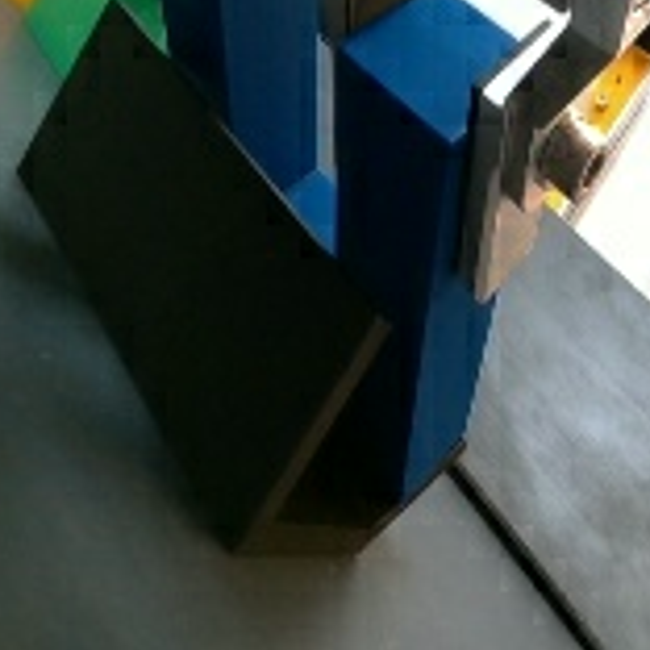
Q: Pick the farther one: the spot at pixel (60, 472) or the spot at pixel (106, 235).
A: The spot at pixel (106, 235)
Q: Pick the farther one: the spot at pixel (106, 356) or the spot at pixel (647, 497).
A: The spot at pixel (647, 497)
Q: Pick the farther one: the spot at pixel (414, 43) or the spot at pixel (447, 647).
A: The spot at pixel (447, 647)
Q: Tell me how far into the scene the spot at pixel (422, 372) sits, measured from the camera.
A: 5.8 inches
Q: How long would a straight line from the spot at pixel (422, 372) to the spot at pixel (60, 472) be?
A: 2.9 inches
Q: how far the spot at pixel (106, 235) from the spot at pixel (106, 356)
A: 1.1 inches
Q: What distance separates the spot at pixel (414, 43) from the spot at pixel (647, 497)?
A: 11.9 inches
